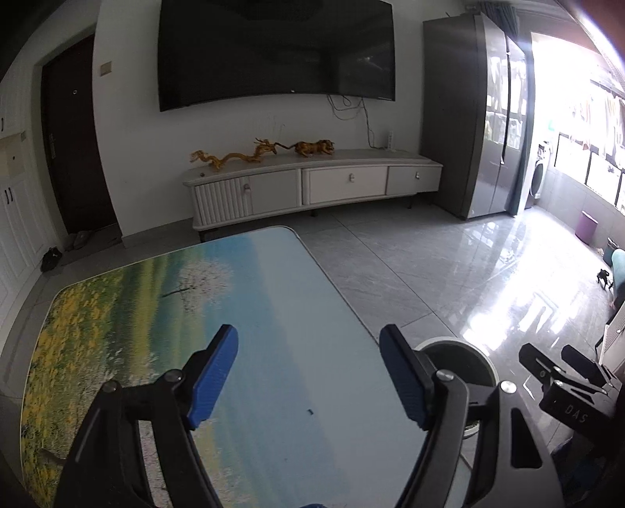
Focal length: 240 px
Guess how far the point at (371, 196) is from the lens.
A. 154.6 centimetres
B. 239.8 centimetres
A
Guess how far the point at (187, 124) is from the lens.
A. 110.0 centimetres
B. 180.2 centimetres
A
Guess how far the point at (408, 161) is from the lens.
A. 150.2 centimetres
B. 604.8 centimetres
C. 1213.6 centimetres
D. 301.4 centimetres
A
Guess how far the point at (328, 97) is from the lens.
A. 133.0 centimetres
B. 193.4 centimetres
A
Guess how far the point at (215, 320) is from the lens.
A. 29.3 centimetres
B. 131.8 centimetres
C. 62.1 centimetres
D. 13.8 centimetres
A
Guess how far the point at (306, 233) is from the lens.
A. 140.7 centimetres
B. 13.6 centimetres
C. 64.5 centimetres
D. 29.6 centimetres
A
